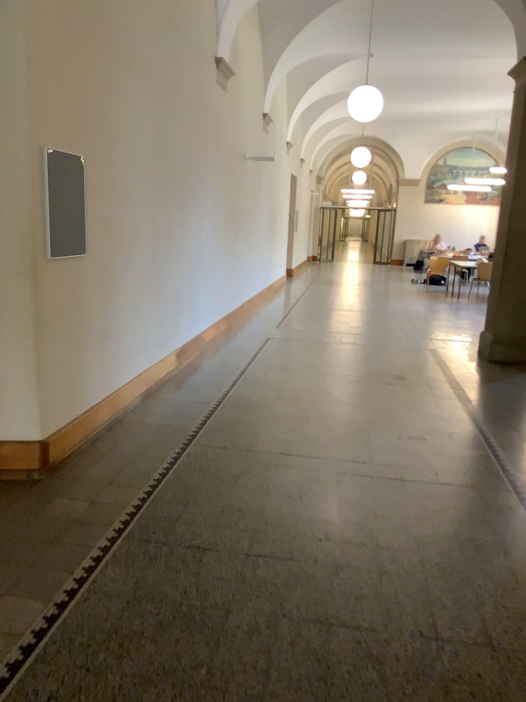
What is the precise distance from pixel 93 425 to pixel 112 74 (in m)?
2.35

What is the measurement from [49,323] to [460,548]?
2517 mm

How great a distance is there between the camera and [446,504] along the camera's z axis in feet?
10.7

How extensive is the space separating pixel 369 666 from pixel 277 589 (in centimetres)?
52

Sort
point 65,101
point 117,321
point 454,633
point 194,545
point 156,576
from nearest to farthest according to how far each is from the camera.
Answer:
1. point 454,633
2. point 156,576
3. point 194,545
4. point 65,101
5. point 117,321

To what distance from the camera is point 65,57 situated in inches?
128

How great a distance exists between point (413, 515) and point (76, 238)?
249 centimetres

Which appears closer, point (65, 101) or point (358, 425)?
point (65, 101)

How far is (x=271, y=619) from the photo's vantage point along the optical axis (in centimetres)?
225

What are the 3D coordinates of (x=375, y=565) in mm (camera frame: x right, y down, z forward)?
(516, 1007, 2641)

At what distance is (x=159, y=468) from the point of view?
3525 millimetres

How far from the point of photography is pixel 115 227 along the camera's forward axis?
408 centimetres

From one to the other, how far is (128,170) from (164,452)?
80.6 inches

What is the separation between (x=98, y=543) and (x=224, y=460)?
3.73 ft

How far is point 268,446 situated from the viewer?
396cm

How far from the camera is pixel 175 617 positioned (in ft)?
7.34

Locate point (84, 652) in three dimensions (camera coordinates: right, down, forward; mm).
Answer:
(-618, 1080, 2029)

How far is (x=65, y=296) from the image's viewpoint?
3.49m

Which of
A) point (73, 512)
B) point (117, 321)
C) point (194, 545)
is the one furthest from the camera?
point (117, 321)

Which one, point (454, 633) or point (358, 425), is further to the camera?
point (358, 425)

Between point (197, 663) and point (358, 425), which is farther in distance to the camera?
point (358, 425)

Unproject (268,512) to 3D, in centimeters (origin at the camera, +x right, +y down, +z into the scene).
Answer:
(3, 89, 306)

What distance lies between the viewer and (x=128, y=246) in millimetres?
4328
